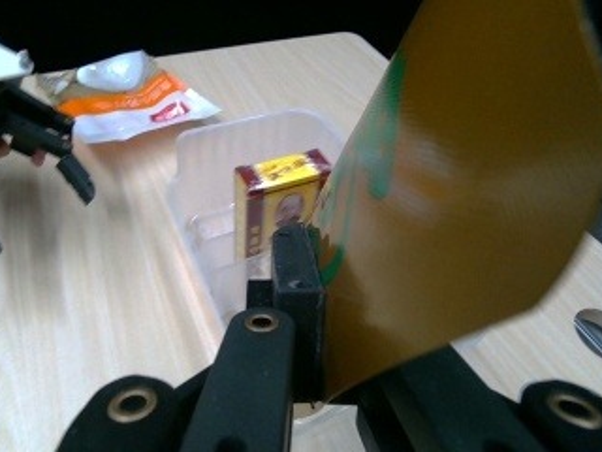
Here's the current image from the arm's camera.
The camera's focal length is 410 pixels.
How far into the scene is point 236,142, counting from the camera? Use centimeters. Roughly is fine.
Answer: roughly 35 centimeters
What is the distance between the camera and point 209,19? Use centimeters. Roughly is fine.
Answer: roughly 80 centimeters
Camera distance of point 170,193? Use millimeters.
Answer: roughly 330 millimeters
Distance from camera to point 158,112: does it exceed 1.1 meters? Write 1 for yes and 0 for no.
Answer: 0
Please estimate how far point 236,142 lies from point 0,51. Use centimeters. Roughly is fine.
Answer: roughly 18 centimeters
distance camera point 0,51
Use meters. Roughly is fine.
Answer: roughly 0.24 meters
